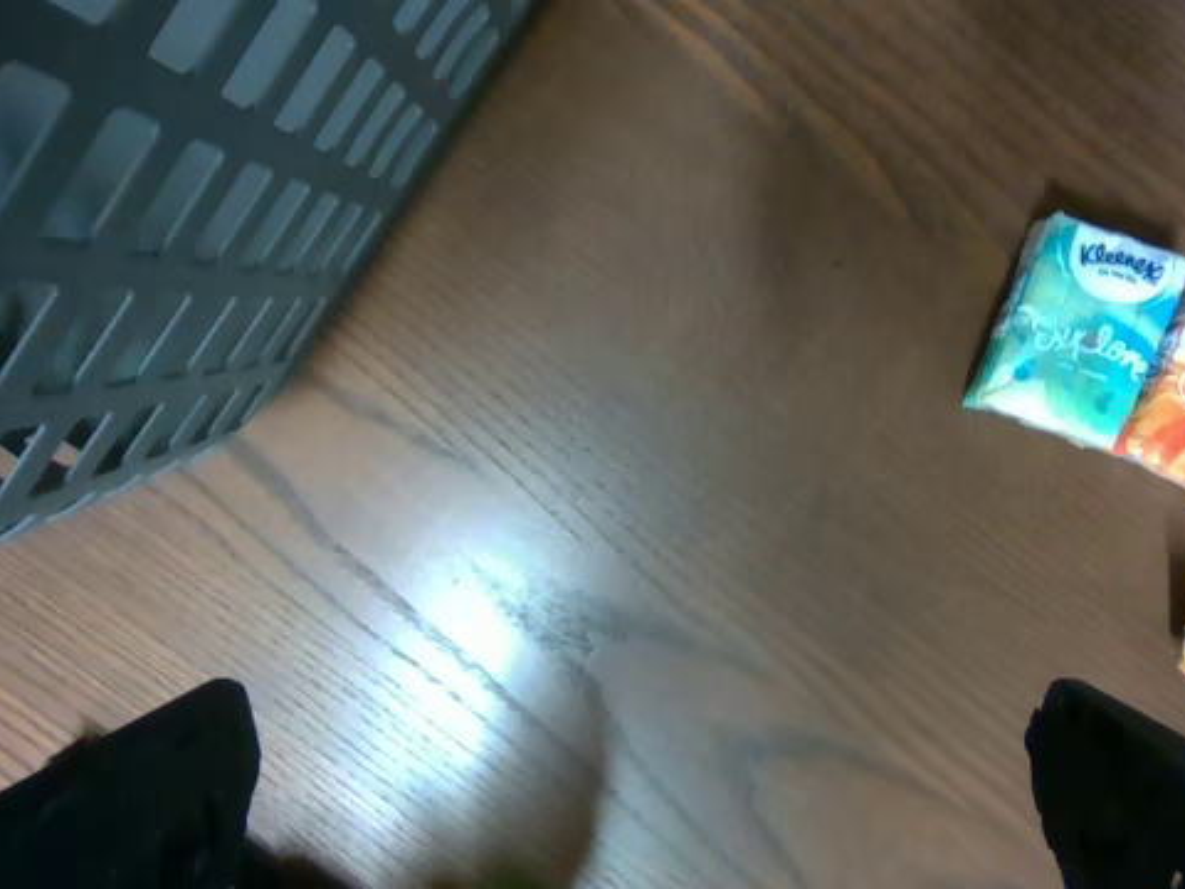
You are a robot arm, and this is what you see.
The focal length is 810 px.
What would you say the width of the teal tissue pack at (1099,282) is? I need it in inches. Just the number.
2.1

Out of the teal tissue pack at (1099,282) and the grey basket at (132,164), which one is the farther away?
teal tissue pack

